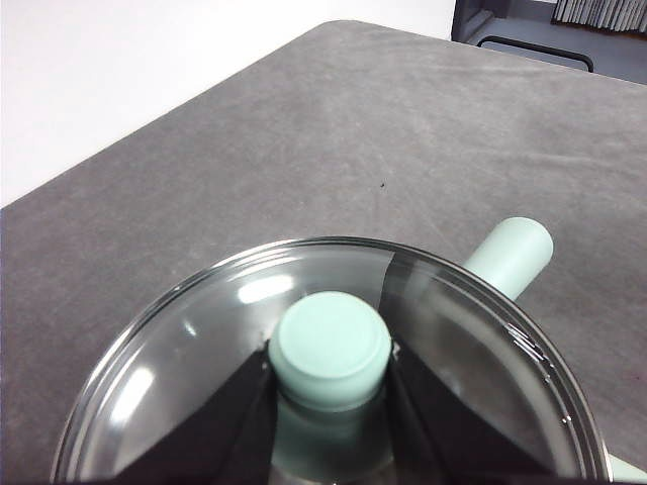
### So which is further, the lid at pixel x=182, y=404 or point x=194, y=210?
Point x=194, y=210.

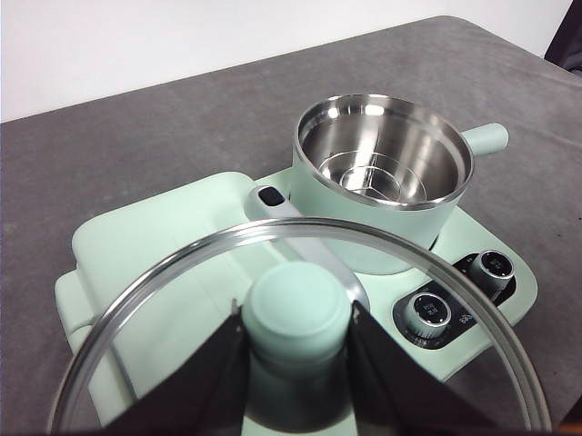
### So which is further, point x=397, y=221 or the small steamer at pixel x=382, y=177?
The small steamer at pixel x=382, y=177.

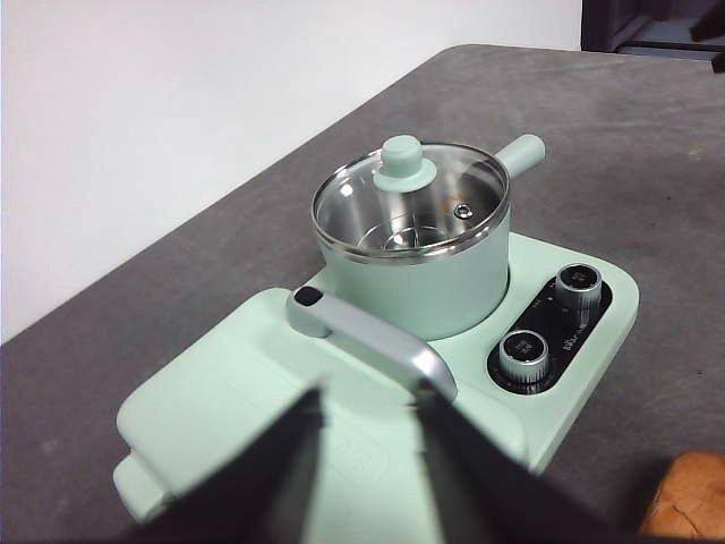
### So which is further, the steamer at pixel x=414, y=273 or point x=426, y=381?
The steamer at pixel x=414, y=273.

